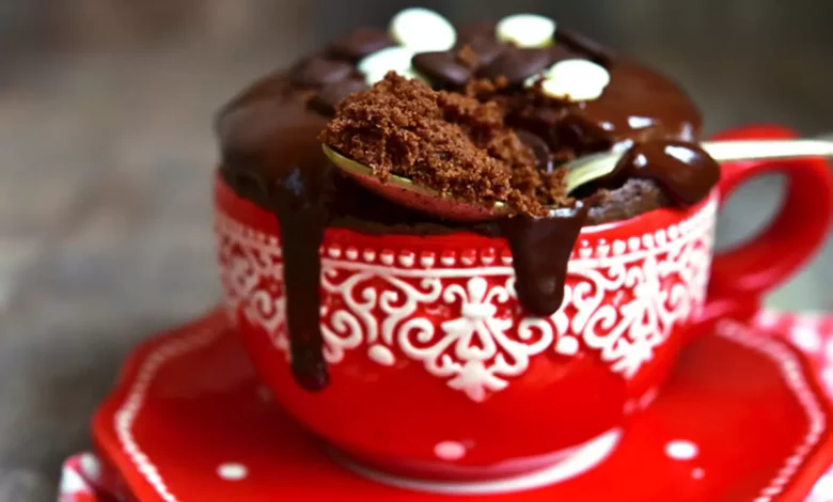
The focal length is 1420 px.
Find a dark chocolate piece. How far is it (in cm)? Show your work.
Location: (517, 64)
Opposite edges: (481, 73), (549, 57)
Size in pixels = √((549 − 481)² + (73 − 57)²) = 70 px
Actual size ≈ 1.4 cm
Depth = focal length × actual size / size in pixels = 1420 × 1.4 / 70 = 28.4 cm
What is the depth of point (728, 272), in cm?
33.1
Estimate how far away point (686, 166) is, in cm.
27.1
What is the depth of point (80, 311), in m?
0.40
